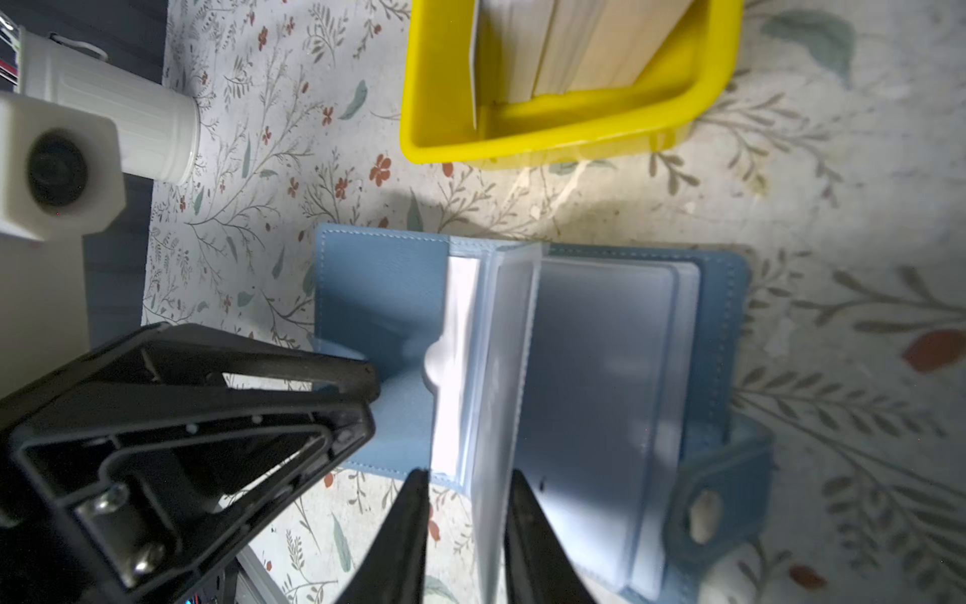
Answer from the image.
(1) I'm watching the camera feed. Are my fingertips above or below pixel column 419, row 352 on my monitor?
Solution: below
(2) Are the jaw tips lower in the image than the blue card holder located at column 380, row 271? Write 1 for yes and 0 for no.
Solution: 1
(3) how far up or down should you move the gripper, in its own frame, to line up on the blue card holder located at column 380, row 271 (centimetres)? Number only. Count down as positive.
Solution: -3.6
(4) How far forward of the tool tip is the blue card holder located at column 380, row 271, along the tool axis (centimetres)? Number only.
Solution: 6.1
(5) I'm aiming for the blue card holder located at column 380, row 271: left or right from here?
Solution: left
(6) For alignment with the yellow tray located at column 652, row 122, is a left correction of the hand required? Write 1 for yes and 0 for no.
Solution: 0
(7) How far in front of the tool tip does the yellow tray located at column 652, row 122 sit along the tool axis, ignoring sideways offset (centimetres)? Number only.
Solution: 2.2
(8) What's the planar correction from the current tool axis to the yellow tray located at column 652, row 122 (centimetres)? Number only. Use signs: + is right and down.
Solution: [4.1, -8.7]
